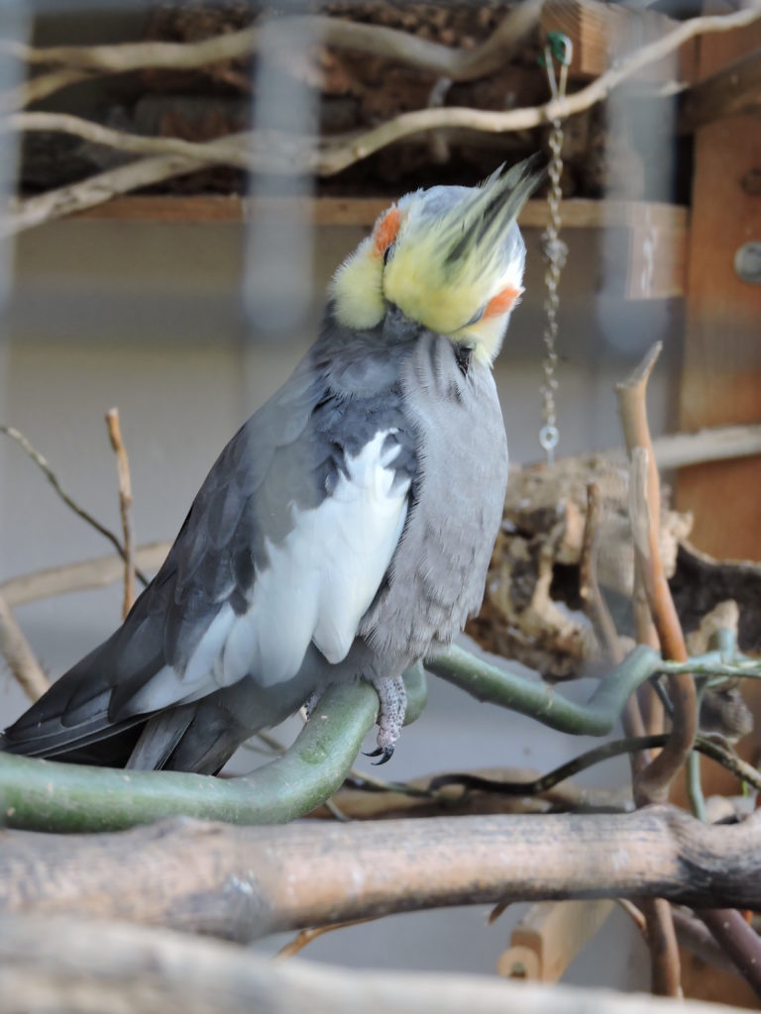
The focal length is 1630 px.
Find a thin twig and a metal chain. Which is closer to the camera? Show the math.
Thin twig: pixel (657, 582), depth ≈ 60.3 cm
Metal chain: pixel (554, 247), depth ≈ 66.7 cm
Comparison: 60.3 < 66.7
Closer to the camera: thin twig
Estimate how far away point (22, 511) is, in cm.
85.0
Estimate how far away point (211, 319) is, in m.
0.79
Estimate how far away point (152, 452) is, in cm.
84.1
